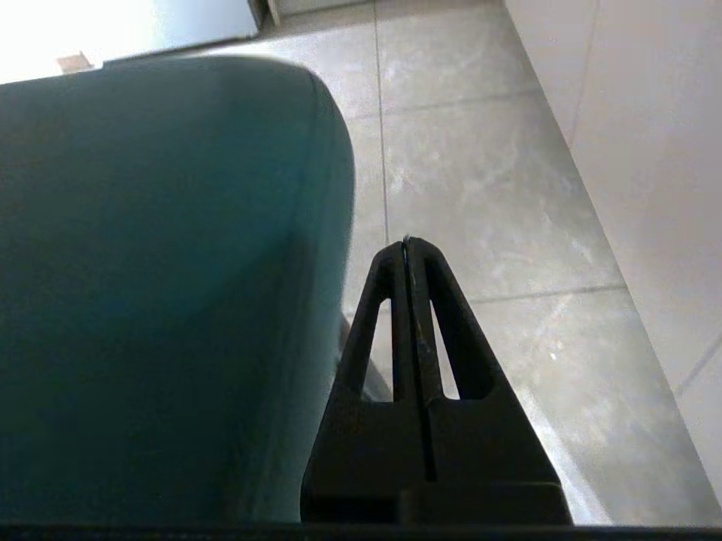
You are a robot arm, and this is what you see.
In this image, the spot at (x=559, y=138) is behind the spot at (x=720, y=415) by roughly 22.6 inches.
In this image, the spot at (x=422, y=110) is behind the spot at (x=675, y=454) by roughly 22.7 inches.
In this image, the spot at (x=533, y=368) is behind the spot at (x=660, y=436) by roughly 3.9 inches.
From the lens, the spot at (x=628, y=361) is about 28.5 inches away.
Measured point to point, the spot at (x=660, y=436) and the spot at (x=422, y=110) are 34.7 inches apart.
